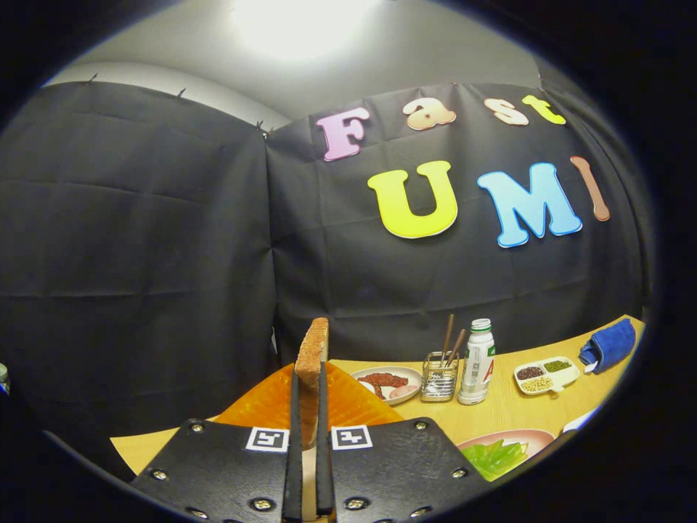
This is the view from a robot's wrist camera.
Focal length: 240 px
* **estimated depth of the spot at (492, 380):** 0.410 m
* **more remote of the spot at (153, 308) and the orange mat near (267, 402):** The spot at (153, 308)
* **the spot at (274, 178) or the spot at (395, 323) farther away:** The spot at (274, 178)
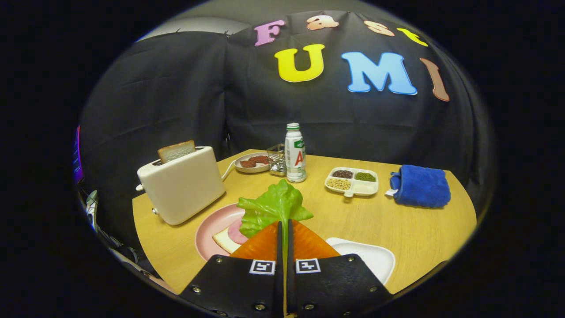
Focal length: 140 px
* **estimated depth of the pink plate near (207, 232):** 0.231 m
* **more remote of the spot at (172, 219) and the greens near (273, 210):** The spot at (172, 219)
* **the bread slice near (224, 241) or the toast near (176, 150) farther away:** The toast
